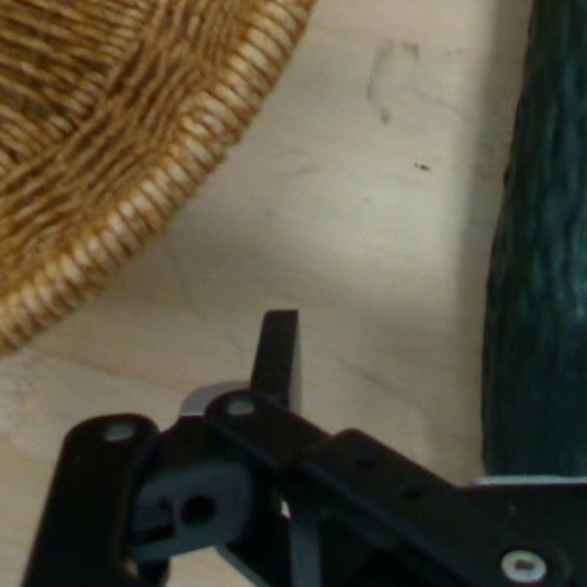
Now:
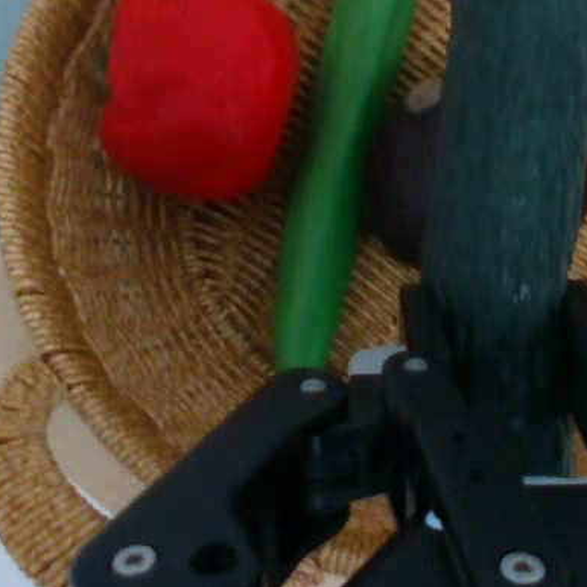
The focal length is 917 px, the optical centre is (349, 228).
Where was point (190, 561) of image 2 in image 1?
on the gripper
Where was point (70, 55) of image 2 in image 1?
out of view
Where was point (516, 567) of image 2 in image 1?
on the gripper
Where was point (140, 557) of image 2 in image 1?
on the gripper
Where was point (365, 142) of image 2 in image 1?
out of view
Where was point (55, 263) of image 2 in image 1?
out of view
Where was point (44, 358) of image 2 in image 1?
out of view
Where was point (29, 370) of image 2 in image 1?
out of view
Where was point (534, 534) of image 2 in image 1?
on the gripper
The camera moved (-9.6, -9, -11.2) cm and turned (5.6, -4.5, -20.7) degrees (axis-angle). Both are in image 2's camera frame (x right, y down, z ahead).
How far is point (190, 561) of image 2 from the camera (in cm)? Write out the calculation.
Same point in image 1: it moves with the camera, so can't triangulate
Depth ≈ 10.4 cm
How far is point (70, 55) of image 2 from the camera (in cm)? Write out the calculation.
Same point in image 1: out of view, so can't triangulate
Depth ≈ 34.8 cm
